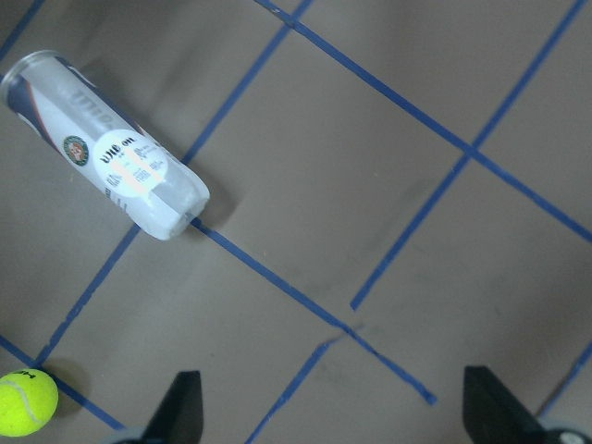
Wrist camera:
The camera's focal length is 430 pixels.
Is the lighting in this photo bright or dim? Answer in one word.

Dim

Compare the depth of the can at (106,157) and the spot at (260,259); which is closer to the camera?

The can at (106,157).

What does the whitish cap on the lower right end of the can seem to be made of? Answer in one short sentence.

The cap seems to be made of plastic.

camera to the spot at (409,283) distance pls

466 mm.

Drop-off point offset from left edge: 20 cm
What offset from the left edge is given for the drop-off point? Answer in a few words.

20 cm

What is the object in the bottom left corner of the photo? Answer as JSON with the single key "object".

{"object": "tennis ball"}

